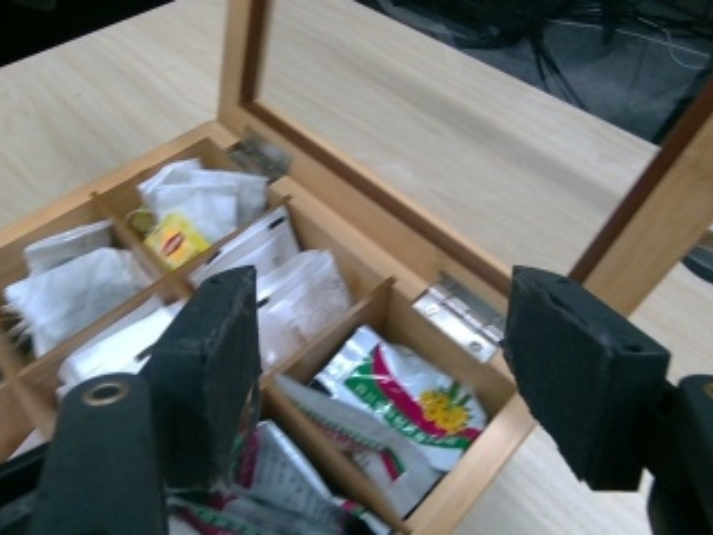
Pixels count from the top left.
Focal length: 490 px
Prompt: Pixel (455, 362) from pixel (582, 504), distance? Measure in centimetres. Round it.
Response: 10 centimetres

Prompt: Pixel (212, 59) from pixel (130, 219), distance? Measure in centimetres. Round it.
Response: 27 centimetres

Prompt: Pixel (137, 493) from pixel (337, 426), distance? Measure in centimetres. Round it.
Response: 14 centimetres

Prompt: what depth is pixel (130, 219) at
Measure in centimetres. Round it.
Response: 24 centimetres

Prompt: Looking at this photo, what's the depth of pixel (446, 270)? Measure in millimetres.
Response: 206 millimetres

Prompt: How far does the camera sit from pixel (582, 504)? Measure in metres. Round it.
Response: 0.23 metres

